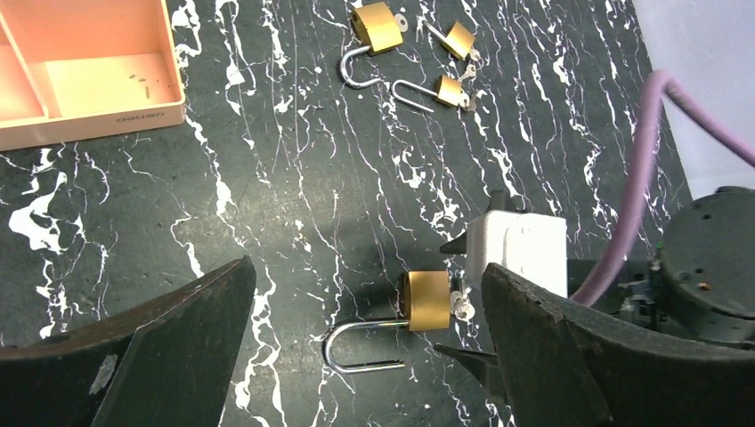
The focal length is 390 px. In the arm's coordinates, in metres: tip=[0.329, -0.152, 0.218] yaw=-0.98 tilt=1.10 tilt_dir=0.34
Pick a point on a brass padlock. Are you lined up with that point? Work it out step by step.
Brass padlock: pixel (376, 26)
Spot straight below the gripper: (262, 272)
Gap right in the image ≈ 0.097 m
Gap up in the image ≈ 0.249 m
Image right, in the arm's axes = (cos(yaw), sin(yaw)) = (cos(-0.98), sin(-0.98)) = (0.557, -0.830)
Image up, in the arm's axes = (-sin(yaw), cos(yaw)) = (0.830, 0.557)
Move = gap right × image right + gap up × image up = 0.097 × (0.557, -0.830) + 0.249 × (0.830, 0.557) = (0.261, 0.058) m
New position = tip + move = (0.329, -0.152) + (0.261, 0.058) = (0.590, -0.094) m
Length of the move = √(0.261² + 0.058²) = 0.267 m
Lined up (within 0.02 m)? 0.267 ≥ 0.02, so no
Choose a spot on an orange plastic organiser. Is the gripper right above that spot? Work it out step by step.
Orange plastic organiser: pixel (90, 77)
Spot straight below the gripper: (262, 272)
Gap right in the image ≈ -0.136 m
Gap up in the image ≈ 0.143 m
Image right, in the arm's axes = (cos(yaw), sin(yaw)) = (cos(-0.98), sin(-0.98)) = (0.557, -0.830)
Image up, in the arm's axes = (-sin(yaw), cos(yaw)) = (0.830, 0.557)
Move = gap right × image right + gap up × image up = -0.136 × (0.557, -0.830) + 0.143 × (0.830, 0.557) = (0.043, 0.193) m
New position = tip + move = (0.329, -0.152) + (0.043, 0.193) = (0.372, 0.041) m
Length of the move = √(0.043² + 0.193²) = 0.198 m
Lined up (within 0.02 m)? 0.198 ≥ 0.02, so no
